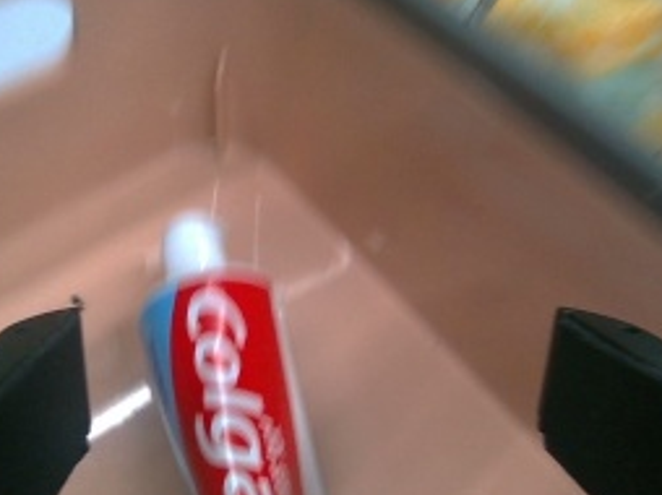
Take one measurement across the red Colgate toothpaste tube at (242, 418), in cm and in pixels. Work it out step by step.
Physical size: about 2.8 cm
Edges: (172, 437), (298, 404)
Apparent size = sqrt((298 - 172)^2 + (437 - 404)^2) = 130 px
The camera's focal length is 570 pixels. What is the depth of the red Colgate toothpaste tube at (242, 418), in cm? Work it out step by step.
Depth = focal length * physical size / apparent size = 570 * 2.8 / 130 = 12.3 cm
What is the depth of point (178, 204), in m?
0.192
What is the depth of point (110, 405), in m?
0.161
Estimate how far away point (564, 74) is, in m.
0.113
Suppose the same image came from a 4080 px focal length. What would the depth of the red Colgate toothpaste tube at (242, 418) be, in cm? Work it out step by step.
Depth = focal length * physical size / apparent size = 4080 * 2.8 / 130 = 87.9 cm
